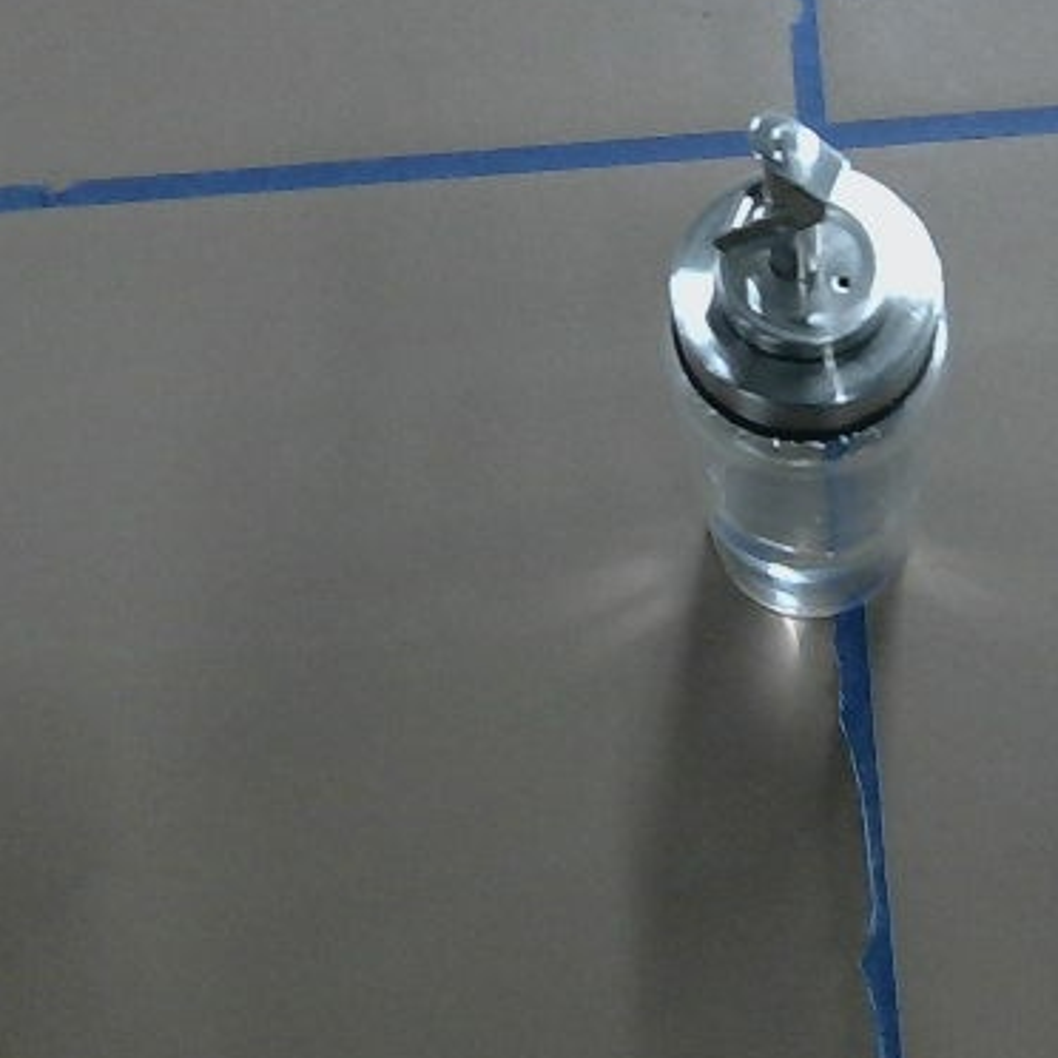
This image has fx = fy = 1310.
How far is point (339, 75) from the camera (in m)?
0.464
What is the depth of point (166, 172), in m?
0.456
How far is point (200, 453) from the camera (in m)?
0.421
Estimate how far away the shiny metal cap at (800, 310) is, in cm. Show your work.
True size ≈ 5.2 cm
Edge pixels: (737, 418), (876, 183)
Apparent size = √((876 - 737)² + (418 - 183)²) = 273 px
Distance = focal length × true size / apparent size = 1310 × 5.2 / 273 = 25.0 cm
